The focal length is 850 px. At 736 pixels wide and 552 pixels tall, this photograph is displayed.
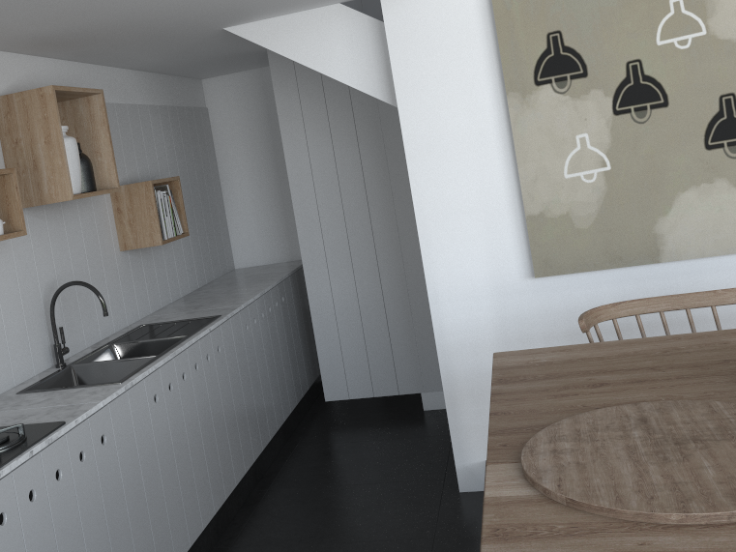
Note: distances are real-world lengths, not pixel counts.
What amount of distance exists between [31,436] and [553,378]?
1.57 m

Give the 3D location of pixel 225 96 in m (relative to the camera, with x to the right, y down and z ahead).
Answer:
(-1.02, -1.29, 5.99)

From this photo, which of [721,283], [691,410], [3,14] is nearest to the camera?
[691,410]

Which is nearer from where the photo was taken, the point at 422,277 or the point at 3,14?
the point at 3,14

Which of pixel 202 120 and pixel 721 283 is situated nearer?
pixel 721 283

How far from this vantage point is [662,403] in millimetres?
2096

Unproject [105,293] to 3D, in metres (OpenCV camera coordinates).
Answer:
(-1.32, 0.09, 4.22)

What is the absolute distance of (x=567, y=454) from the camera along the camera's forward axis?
6.13 feet

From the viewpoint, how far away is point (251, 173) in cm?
606

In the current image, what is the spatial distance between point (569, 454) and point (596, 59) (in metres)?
2.17

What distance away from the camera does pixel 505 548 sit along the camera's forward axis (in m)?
1.55

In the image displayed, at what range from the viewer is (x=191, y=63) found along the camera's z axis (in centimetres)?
503

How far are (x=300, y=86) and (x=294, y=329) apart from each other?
1.54 meters

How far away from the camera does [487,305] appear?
386 centimetres

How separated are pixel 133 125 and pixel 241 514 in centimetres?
222

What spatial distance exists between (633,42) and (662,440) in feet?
7.02

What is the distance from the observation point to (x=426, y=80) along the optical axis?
12.2 ft

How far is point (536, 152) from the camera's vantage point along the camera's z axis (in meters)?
3.66

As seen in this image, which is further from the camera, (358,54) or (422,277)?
(422,277)

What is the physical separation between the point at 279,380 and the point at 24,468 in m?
2.61

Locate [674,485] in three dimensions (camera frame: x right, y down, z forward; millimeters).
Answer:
(551, 375, 1660)

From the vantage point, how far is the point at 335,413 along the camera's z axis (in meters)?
5.45

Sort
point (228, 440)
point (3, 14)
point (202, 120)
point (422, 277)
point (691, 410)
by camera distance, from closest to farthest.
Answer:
point (691, 410)
point (3, 14)
point (228, 440)
point (422, 277)
point (202, 120)
